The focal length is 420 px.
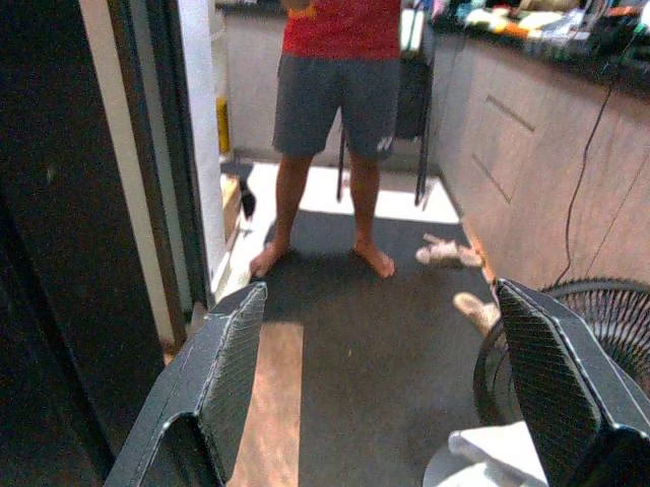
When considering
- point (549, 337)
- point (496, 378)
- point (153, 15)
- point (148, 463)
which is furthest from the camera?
point (153, 15)

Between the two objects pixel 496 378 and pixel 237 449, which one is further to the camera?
pixel 496 378

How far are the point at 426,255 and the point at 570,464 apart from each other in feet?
5.005

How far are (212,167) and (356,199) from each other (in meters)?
0.504

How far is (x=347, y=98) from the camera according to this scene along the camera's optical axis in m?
1.202

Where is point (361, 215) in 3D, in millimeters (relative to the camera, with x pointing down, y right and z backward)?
(-96, 108, -1459)

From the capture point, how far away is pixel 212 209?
3.907 ft

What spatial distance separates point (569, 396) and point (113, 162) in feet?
0.818

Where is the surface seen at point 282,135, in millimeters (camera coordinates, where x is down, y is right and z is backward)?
(-323, -141, -1249)

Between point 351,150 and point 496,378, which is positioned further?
point 351,150

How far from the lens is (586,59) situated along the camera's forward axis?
1.016 metres

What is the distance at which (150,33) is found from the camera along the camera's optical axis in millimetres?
841

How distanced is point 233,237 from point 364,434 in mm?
830

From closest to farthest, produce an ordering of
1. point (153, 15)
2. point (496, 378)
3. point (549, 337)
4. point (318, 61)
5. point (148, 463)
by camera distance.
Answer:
point (148, 463) → point (549, 337) → point (496, 378) → point (153, 15) → point (318, 61)

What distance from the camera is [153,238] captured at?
0.935 meters

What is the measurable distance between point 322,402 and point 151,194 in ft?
2.102

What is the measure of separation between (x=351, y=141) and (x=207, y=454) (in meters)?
1.272

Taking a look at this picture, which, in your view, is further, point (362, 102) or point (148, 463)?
point (362, 102)

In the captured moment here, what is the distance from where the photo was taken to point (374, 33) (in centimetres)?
111.1

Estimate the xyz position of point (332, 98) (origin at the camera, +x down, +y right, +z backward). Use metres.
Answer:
(-0.415, 0.007, -1.197)

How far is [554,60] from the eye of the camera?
3.879 feet

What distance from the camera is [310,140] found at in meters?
1.248

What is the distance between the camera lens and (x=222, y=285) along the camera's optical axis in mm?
1324
